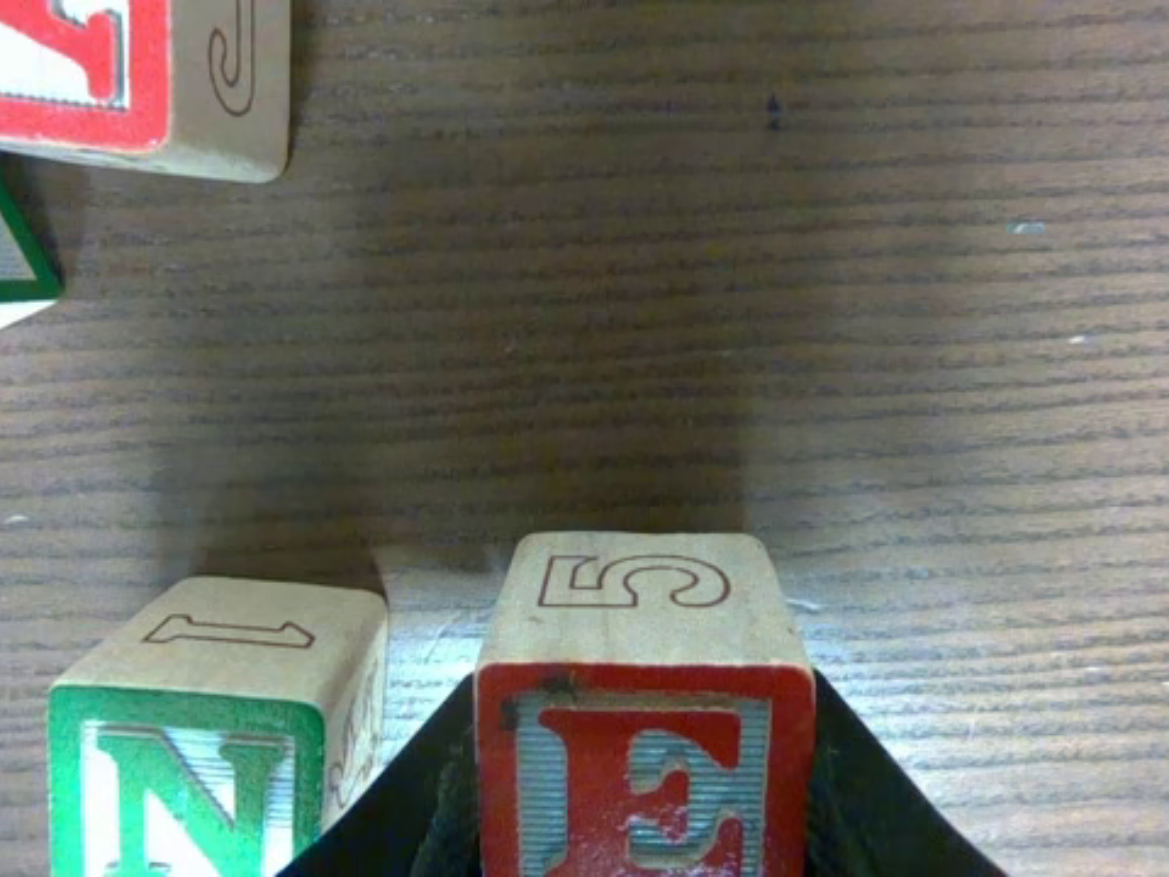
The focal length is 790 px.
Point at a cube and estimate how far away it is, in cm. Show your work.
Location: (646, 680)
Endpoints: (476, 705), (814, 705)
Size in pixels = 814 - 476 = 338 px
True size ≈ 2.9 cm
Depth = focal length × true size / size in pixels = 790 × 2.9 / 338 = 6.8 cm
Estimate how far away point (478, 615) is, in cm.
11.6
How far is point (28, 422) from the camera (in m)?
0.11
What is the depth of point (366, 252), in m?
0.10
